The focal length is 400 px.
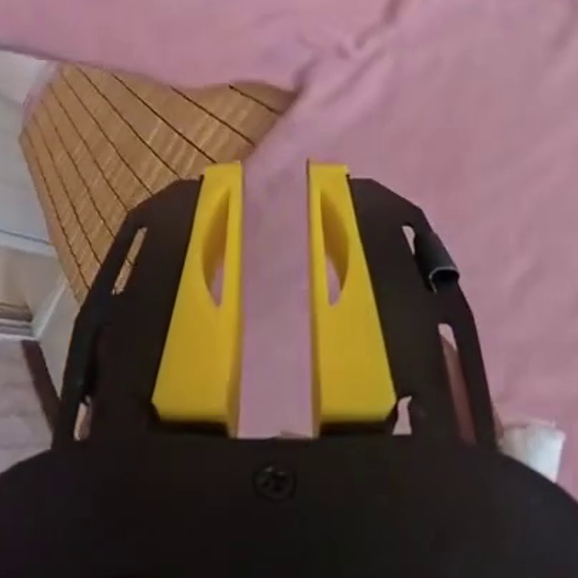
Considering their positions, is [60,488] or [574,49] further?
[574,49]

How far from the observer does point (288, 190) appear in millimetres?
321

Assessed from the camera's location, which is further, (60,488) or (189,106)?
(189,106)

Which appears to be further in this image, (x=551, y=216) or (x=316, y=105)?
(x=316, y=105)

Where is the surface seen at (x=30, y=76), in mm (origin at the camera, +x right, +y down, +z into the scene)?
(-704, -519, 829)

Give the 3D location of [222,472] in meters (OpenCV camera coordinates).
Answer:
(-0.009, 0.026, 0.055)

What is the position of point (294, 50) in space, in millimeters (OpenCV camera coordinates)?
(5, -189, 283)

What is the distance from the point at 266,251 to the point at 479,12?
0.257m

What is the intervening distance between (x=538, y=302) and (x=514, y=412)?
0.069m

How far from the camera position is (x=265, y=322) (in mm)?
324

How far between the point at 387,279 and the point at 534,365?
19.9 centimetres

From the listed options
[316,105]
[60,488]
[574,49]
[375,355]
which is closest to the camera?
[60,488]

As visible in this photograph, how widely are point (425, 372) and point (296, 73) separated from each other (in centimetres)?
30.4

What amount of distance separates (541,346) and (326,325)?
8.24 inches

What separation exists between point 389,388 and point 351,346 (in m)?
0.010

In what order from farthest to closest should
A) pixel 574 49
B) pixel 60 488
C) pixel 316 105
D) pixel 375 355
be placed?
pixel 316 105
pixel 574 49
pixel 375 355
pixel 60 488

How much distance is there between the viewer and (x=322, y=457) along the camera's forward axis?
0.057 m

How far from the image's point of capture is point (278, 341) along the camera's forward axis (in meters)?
0.316

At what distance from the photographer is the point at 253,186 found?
338 mm

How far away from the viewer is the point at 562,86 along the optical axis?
209mm

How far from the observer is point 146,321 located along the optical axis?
76 mm

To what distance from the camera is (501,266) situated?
0.782ft

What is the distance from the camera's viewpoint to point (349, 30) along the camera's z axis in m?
0.279
